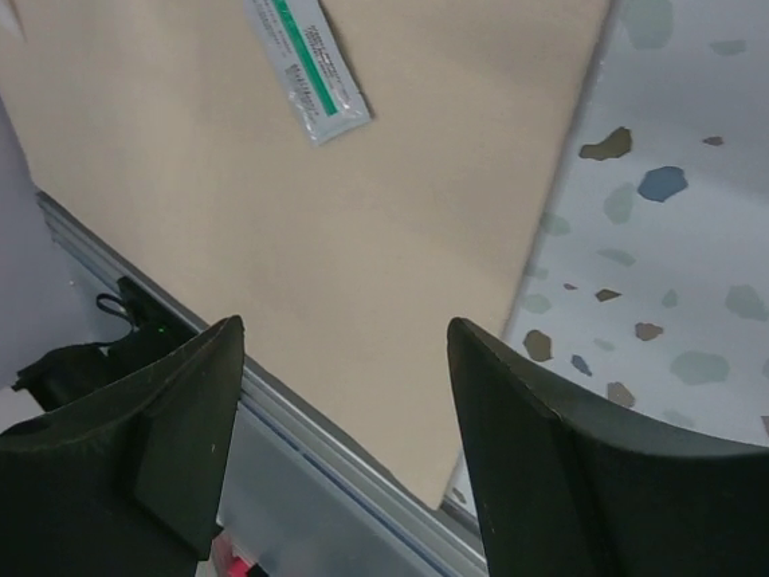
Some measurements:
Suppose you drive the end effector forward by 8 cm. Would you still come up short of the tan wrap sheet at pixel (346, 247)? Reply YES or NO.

YES

